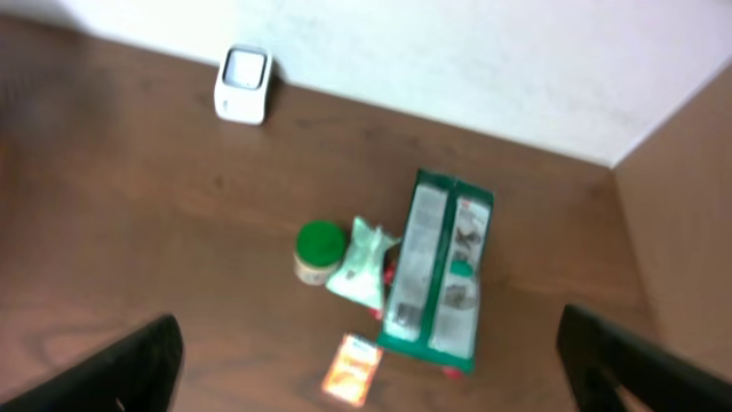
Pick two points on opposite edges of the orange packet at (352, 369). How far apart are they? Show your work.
Actual size ≈ 5.7 cm
Endpoints: (333, 361), (372, 378)
Size in the image = √((372 - 333)² + (378 - 361)²) = 43 px
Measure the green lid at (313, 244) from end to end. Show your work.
Actual size ≈ 6.4 cm
Endpoints: (296, 244), (344, 244)
Size in the image = 344 - 296 = 48 px
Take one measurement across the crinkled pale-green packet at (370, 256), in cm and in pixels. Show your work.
Actual size ≈ 11.6 cm
Endpoints: (352, 300), (382, 230)
Size in the image = √((382 - 352)² + (300 - 230)²) = 76 px
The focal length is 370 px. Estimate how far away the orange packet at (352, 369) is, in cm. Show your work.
Distance = focal length · actual size / size in the image = 370 · 5.7 / 43 = 49.0 cm
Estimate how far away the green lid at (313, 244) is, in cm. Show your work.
Distance = focal length · actual size / size in the image = 370 · 6.4 / 48 = 49.3 cm
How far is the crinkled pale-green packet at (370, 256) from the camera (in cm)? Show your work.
Distance = focal length · actual size / size in the image = 370 · 11.6 / 76 = 56.5 cm
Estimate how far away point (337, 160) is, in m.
0.689
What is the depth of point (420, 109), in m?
0.787
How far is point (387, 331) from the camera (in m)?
0.519
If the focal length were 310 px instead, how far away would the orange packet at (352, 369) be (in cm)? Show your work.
Distance = focal length · actual size / size in the image = 310 · 5.7 / 43 = 41.1 cm
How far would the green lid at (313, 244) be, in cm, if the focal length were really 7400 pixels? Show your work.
Distance = focal length · actual size / size in the image = 7400 · 6.4 / 48 = 986.7 cm
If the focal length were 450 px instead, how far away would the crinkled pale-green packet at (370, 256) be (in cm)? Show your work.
Distance = focal length · actual size / size in the image = 450 · 11.6 / 76 = 68.7 cm
